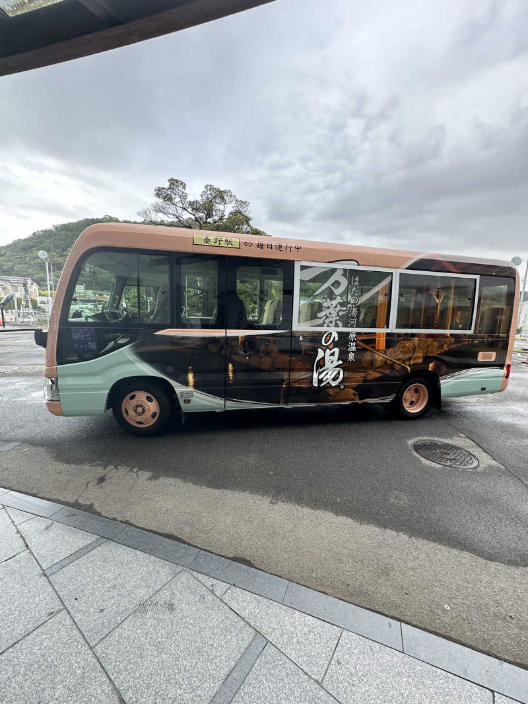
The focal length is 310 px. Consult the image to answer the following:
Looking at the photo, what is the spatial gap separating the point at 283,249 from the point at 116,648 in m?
4.17

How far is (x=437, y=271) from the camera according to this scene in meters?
4.93

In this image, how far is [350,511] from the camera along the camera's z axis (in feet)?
9.53

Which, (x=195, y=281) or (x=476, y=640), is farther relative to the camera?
(x=195, y=281)

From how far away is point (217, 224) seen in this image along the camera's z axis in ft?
64.6

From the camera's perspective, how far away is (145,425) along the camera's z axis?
4410mm

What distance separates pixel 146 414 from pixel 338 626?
3424 mm

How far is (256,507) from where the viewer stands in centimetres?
293

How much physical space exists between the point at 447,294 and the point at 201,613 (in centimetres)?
531

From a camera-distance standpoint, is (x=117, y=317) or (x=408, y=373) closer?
(x=117, y=317)

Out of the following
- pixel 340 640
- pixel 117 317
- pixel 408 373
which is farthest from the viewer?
pixel 408 373

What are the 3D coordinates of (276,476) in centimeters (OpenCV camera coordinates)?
(15, 142, 348)

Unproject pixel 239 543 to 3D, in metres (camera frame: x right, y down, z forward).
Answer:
(-0.20, 1.54, 2.46)

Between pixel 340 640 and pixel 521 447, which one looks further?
pixel 521 447

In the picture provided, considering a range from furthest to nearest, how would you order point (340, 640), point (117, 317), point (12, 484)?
point (117, 317), point (12, 484), point (340, 640)

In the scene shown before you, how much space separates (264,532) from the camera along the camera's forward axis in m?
2.60

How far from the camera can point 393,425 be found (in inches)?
206

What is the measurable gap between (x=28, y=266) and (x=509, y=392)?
66.5 metres

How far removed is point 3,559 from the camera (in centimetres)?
221

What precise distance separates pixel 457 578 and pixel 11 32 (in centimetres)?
536

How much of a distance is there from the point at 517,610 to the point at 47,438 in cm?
531

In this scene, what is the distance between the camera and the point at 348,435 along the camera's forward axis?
15.4ft

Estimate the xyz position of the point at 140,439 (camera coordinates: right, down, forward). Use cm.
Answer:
(-175, 124, 436)
